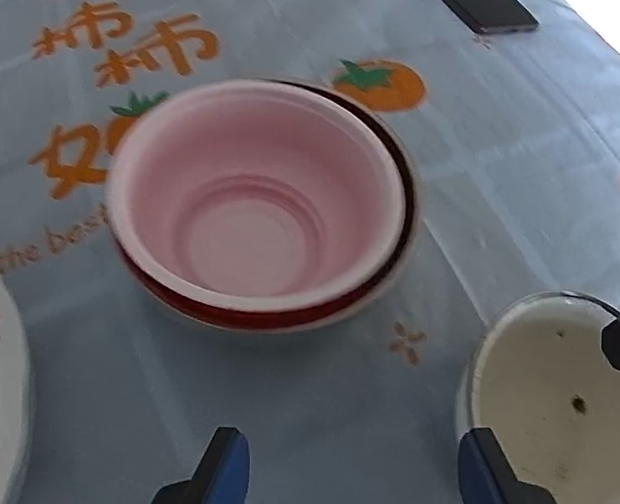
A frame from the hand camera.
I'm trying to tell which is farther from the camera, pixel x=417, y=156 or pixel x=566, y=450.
Pixel x=417, y=156
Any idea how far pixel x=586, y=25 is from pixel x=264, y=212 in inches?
15.6 in
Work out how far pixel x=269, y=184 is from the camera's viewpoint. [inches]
10.2 in
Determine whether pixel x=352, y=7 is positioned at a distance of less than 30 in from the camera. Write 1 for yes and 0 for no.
1
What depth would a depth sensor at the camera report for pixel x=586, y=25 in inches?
16.7 in
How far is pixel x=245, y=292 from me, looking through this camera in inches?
9.3 in
